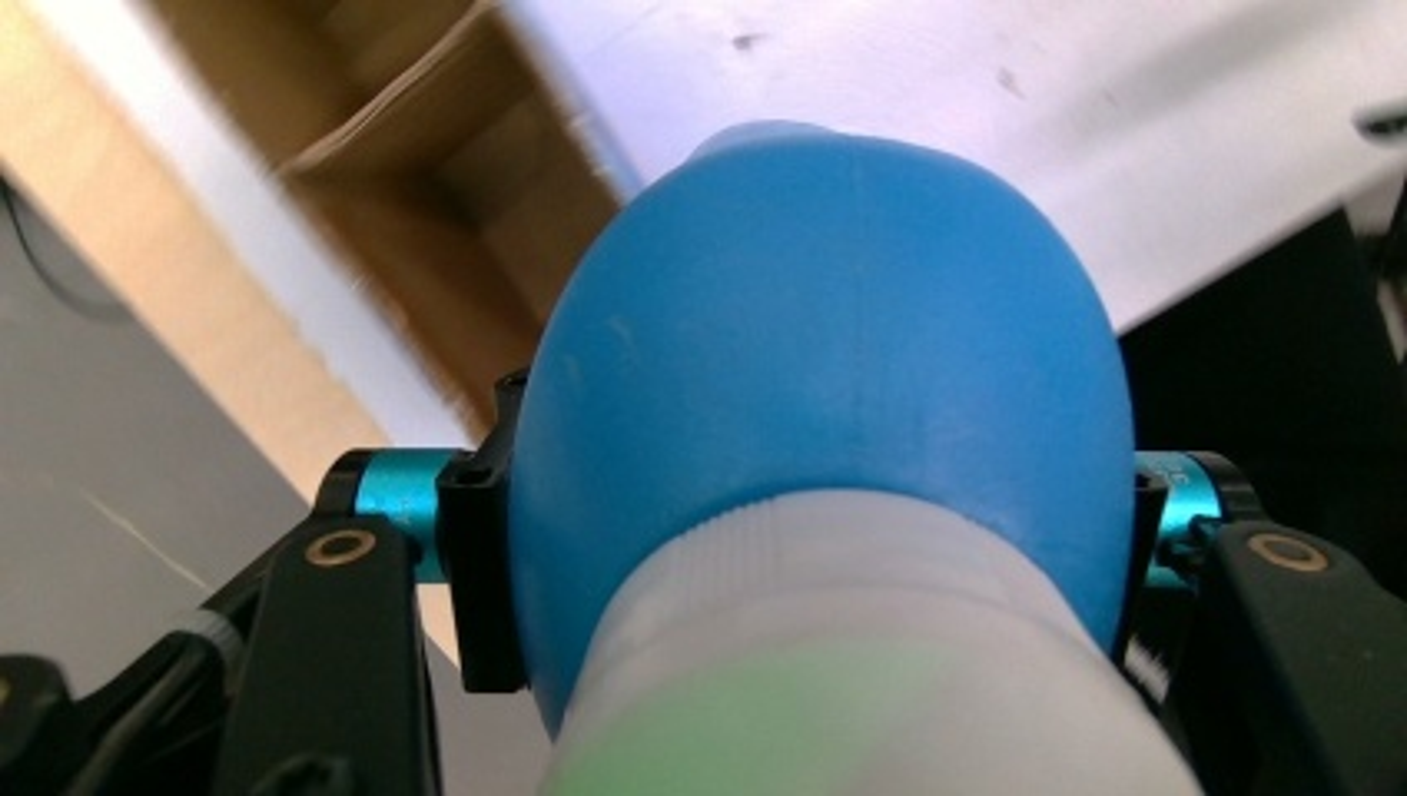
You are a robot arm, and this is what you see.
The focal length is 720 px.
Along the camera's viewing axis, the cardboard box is 32.8 centimeters out.
